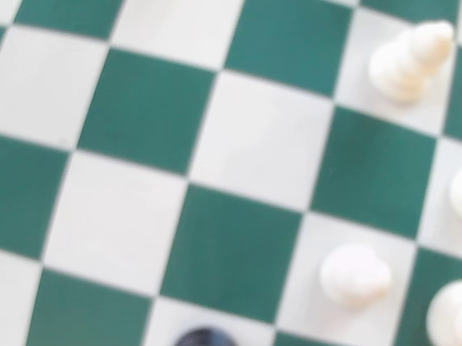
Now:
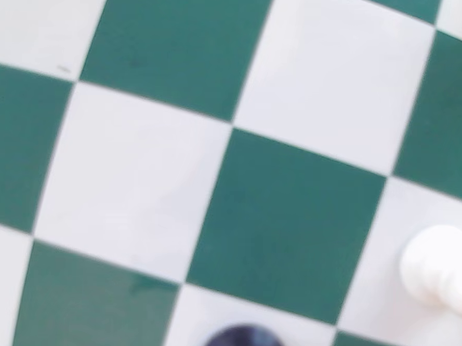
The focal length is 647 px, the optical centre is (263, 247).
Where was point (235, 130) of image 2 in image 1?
[190, 184]
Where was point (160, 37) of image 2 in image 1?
[136, 115]
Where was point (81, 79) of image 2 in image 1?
[77, 149]
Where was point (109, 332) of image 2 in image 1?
[100, 338]
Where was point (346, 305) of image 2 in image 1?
[282, 309]
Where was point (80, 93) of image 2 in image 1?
[77, 159]
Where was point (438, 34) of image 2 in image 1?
[336, 107]
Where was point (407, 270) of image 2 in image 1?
[326, 280]
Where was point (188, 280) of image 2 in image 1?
[161, 294]
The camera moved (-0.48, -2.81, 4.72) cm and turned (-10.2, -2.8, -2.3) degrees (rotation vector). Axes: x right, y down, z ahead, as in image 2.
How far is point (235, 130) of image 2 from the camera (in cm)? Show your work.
In image 1: (190, 184)
Lens distortion: small
Without the rotation = (190, 184) rotated by (10.2, 2.8, 2.3) degrees = (225, 63)
Shift in y = 63 - 130 = -67 px
Pixels from centre = 63 - 247 = -184 px
Depth = (focal length × move down - pixels from centre × move ahead) / shift = (647 × (-2.81) - (-184) × 4.72) / (-67) = (-1818.07 - (-868.48)) / (-67) = -949.59 / (-67) = 14.2 cm
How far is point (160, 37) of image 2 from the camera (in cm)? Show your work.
In image 1: (136, 115)
Lens distortion: too large to triangulate
Depth by eye ≈ 12.9 cm
